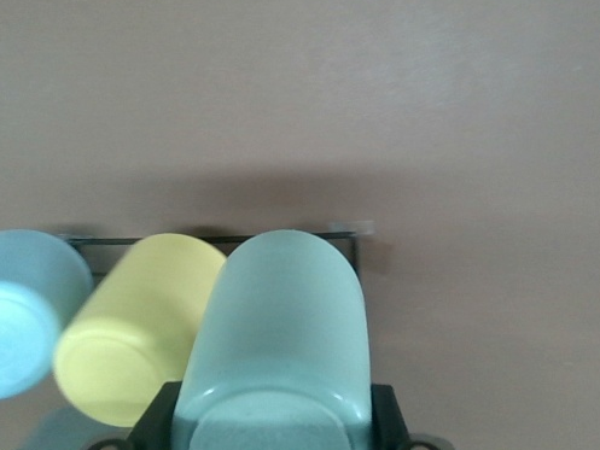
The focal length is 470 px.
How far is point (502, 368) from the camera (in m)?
0.359
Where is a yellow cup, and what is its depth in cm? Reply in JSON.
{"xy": [128, 343], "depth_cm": 20.2}
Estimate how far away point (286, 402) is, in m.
0.125
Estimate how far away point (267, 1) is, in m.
0.307
